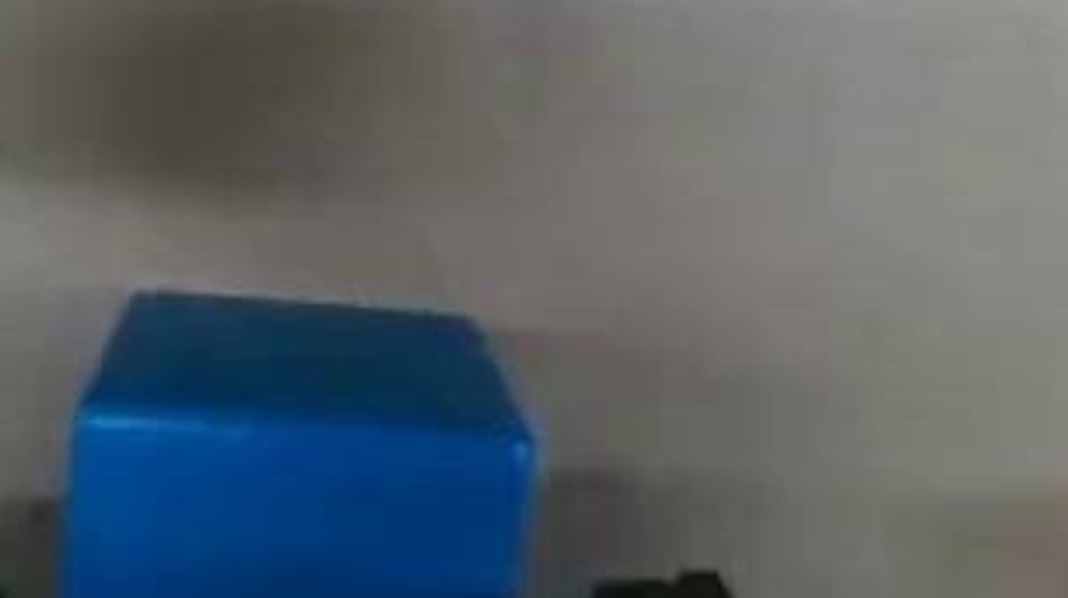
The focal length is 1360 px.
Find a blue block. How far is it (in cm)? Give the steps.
Location: (299, 473)
Edges: (65, 553), (512, 587)
Apparent span = sqrt((512 - 65)**2 + (587 - 553)**2) = 448 px
True span ~ 4.7 cm
Distance = focal length * true span / apparent span = 1360 * 4.7 / 448 = 14.3 cm
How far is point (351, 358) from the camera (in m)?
0.16
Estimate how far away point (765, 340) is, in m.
0.19
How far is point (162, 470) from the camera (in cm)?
14.0
